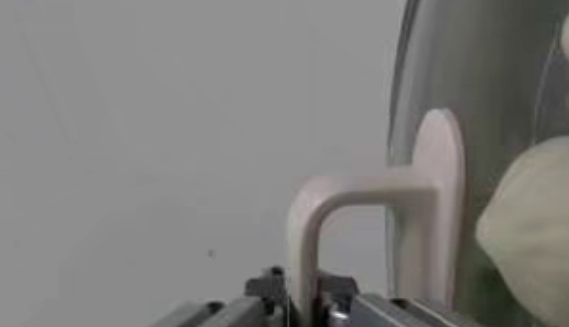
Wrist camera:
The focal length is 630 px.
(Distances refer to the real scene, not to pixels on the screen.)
As the crow flies, the spot at <79, 58> to the spot at <125, 23> is 4.5 centimeters.
From where the picture was taken, the spot at <181, 270> is about 51.6 centimeters away.
In camera coordinates, the spot at <16, 291> has a depth of 50.9 centimeters.
Seen from the camera, the spot at <112, 21> lies at a depth of 47.9 centimeters.
